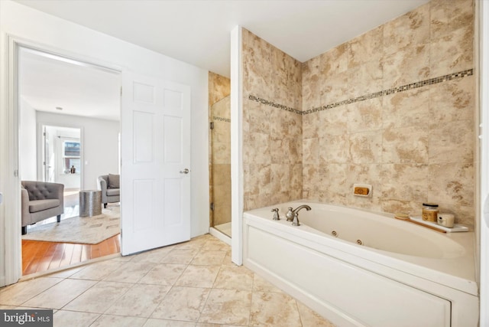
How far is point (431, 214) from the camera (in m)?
1.489
